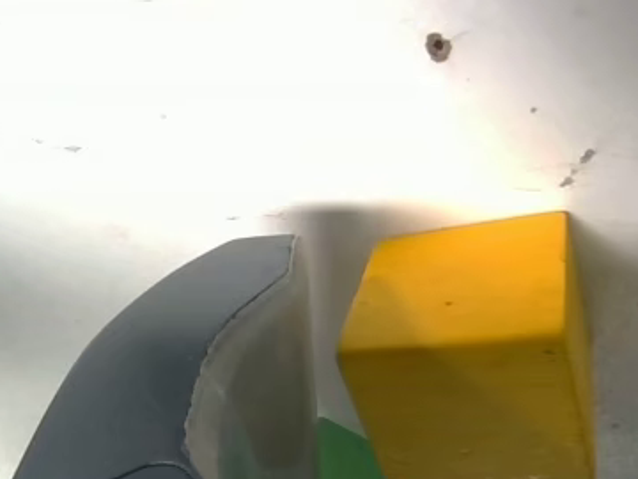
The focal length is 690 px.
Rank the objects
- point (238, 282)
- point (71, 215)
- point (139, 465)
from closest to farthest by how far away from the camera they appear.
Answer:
1. point (139, 465)
2. point (238, 282)
3. point (71, 215)

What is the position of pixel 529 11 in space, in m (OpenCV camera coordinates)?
(0.036, -0.039, 0.123)

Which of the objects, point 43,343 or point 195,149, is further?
point 43,343

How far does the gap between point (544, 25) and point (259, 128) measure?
0.193ft

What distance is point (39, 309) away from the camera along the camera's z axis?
7.87 inches

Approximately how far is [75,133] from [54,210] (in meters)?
0.025

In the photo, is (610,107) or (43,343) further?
(43,343)

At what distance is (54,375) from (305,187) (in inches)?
4.56

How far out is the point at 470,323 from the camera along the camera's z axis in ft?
0.377

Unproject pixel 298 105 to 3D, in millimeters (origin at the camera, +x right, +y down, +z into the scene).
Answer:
(-4, -27, 144)

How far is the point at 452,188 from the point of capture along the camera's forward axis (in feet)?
0.474

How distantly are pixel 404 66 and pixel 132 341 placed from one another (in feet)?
0.245

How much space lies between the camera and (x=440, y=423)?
12.1 cm

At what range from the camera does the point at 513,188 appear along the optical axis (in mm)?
141

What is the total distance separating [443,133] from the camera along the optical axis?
0.139 m

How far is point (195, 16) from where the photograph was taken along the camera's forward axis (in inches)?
5.51

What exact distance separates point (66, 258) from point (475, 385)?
0.393 ft

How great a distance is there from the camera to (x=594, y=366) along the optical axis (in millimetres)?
158

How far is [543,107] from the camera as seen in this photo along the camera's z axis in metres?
0.131

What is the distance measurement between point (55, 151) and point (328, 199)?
0.068 meters

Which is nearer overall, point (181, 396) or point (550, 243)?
point (181, 396)

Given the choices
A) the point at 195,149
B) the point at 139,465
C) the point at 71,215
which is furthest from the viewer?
the point at 71,215

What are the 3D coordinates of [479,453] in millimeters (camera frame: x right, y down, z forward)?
(29, 38, 122)
